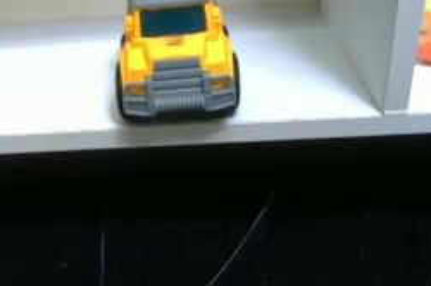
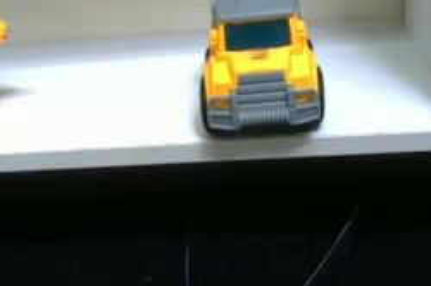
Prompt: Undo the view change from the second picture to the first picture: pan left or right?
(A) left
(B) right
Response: (A)

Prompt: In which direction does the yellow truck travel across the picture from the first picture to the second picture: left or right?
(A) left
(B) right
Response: (B)

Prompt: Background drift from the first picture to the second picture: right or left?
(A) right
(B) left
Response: (A)

